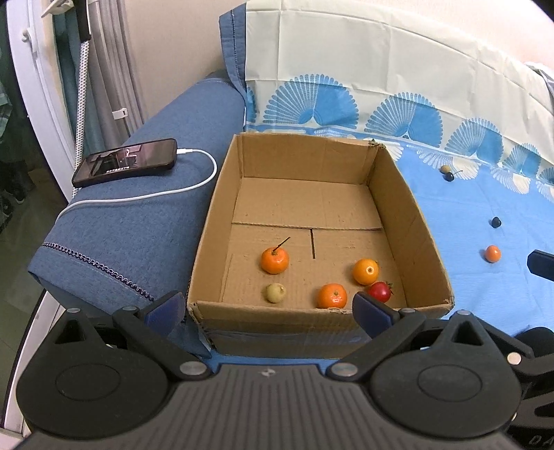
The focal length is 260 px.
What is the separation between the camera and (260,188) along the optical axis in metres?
0.494

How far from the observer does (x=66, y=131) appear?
69.4cm

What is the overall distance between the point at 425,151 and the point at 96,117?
1.038 meters

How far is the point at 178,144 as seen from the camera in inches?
15.01

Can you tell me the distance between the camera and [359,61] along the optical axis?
566 millimetres

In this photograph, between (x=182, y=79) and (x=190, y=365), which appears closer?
(x=190, y=365)

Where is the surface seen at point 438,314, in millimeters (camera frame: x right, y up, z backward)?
(181, -89, -223)

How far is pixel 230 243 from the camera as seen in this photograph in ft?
1.328

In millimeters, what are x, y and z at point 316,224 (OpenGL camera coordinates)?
(79, 12, -437)

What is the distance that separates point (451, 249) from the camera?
42.7cm

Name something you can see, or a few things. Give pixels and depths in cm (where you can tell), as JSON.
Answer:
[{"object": "blue sofa armrest", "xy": [138, 225], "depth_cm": 26.7}, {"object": "dark fruit", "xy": [496, 222]}, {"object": "phone", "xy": [126, 161], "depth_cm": 31.3}, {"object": "red fruit", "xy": [380, 291]}, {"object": "pale small fruit", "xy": [276, 293], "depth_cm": 32.4}, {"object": "open cardboard box", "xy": [305, 193], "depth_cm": 48.8}]

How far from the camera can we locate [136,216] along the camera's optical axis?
0.892ft

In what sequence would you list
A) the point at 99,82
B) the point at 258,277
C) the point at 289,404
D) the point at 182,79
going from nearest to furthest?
1. the point at 289,404
2. the point at 258,277
3. the point at 99,82
4. the point at 182,79

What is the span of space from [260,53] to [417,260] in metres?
0.635

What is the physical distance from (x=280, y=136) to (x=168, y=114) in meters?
0.237

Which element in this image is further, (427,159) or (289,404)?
(427,159)

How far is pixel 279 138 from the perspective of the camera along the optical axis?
0.452 meters

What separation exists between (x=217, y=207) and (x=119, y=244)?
5.56 inches
